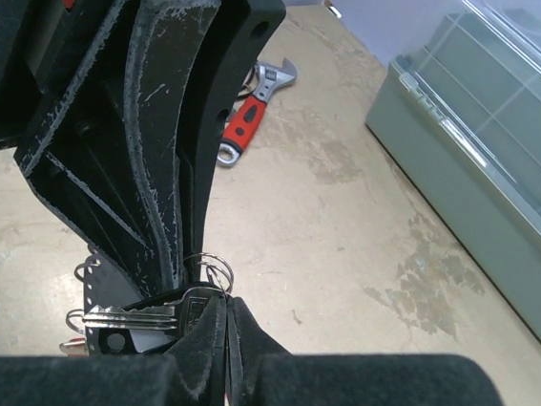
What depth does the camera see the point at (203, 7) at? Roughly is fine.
Around 4in.
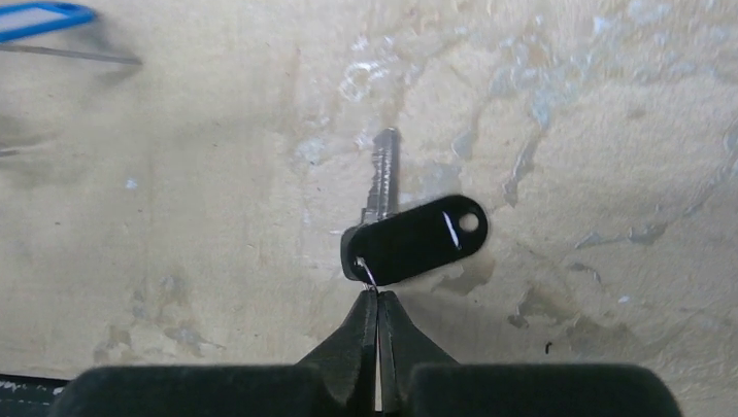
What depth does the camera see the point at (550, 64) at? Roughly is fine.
Around 5in.
